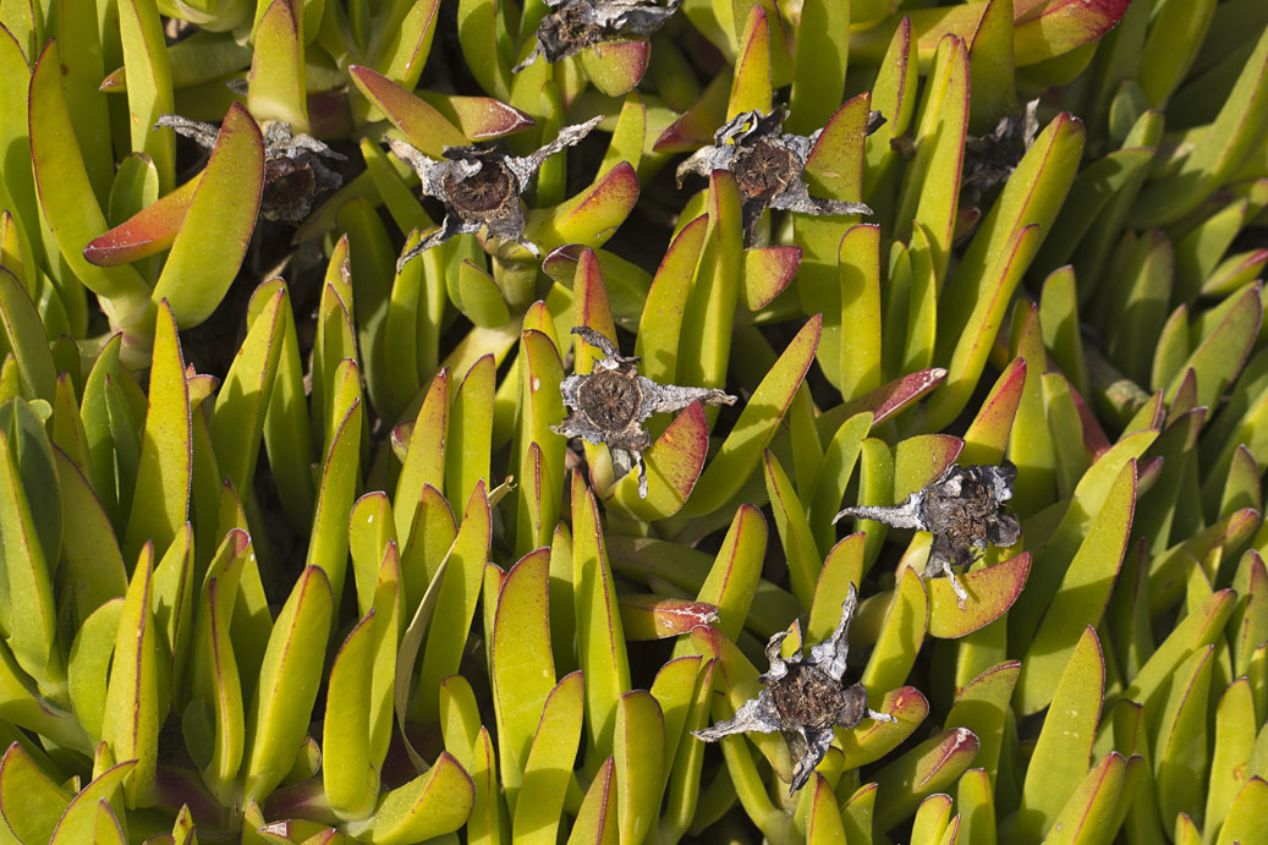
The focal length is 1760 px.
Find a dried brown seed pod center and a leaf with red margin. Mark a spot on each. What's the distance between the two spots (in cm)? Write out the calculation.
Dried brown seed pod center: at (808, 698), depth ≈ 41.8 cm
Leaf with red margin: at (215, 223), depth ≈ 44.1 cm
Difference in the image plane ≈ 18.6 cm
Depth difference = 44.1 - 41.8 = 2.3 cm
Distance = √(difference in the image plane² + depth difference²) = √(18.6² + 2.3²) = 18.7 cm
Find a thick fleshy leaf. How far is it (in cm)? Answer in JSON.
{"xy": [72, 193], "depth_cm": 43.9}
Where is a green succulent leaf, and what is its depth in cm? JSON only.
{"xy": [286, 682], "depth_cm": 39.6}
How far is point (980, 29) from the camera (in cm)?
47.5
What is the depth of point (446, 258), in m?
0.482
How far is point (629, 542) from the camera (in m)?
0.453
